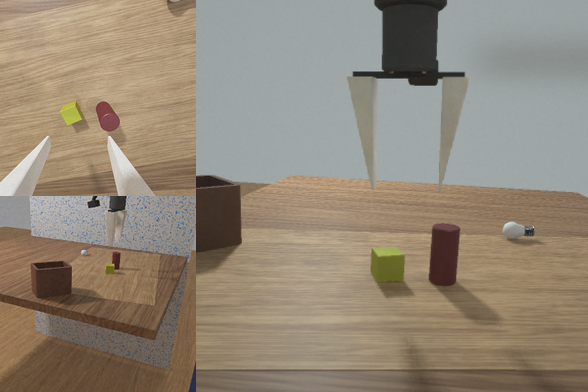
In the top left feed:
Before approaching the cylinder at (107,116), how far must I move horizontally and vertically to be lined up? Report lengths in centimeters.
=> 4 centimetres right, 1 centimetre up
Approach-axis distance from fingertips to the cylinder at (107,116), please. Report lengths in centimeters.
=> 4 centimetres
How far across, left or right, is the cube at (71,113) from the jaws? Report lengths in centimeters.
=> 2 centimetres left
